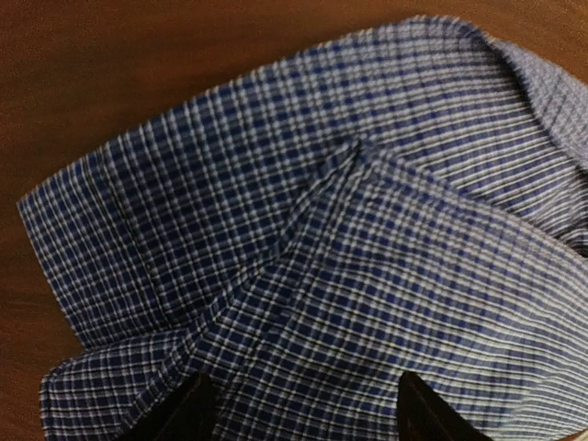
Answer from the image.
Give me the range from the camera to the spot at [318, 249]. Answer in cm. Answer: 11.5 cm.
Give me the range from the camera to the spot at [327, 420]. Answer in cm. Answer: 10.2 cm.
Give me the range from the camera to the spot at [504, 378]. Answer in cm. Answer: 11.0 cm.
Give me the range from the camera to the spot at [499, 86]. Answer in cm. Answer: 11.8 cm.
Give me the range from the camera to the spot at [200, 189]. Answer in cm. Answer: 10.8 cm.
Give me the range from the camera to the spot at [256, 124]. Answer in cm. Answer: 10.7 cm.
